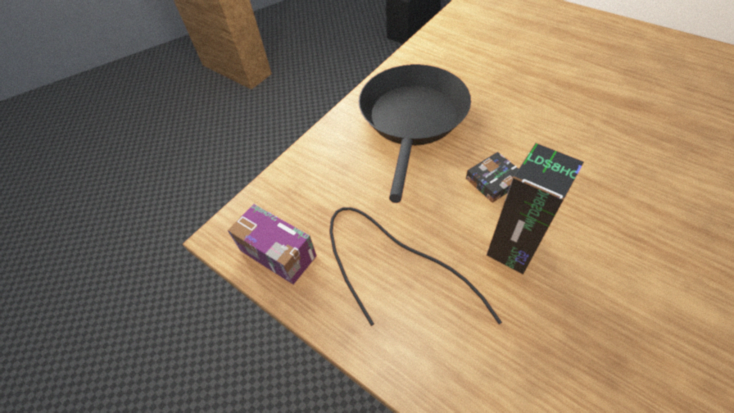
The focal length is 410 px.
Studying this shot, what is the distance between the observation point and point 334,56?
242.2 centimetres

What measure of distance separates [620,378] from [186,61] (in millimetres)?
2658

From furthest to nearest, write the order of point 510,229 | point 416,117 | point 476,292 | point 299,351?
1. point 299,351
2. point 416,117
3. point 476,292
4. point 510,229

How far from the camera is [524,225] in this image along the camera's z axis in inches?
23.03

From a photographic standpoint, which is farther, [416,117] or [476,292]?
[416,117]

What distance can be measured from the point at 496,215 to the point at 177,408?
1.23 metres

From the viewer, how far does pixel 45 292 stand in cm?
163.2

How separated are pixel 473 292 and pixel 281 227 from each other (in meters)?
0.33

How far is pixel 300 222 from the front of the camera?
765 millimetres

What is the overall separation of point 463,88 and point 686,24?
62.0 centimetres

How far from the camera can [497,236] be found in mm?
641

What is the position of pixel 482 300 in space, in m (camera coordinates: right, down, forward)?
(0.183, 0.148, 0.648)

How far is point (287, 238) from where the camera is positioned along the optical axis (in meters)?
0.66

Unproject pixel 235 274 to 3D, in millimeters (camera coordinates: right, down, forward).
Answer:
(-227, 117, 710)

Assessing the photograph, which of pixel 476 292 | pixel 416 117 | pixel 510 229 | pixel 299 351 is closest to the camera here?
pixel 510 229

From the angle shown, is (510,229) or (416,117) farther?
(416,117)

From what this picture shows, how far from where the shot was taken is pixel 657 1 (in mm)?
1016

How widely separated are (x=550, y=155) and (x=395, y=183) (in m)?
0.26

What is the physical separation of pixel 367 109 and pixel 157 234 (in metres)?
1.28

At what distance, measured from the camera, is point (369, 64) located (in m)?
2.36

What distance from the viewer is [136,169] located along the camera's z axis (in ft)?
6.54

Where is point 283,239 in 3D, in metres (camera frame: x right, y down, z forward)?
(-0.134, 0.053, 0.663)
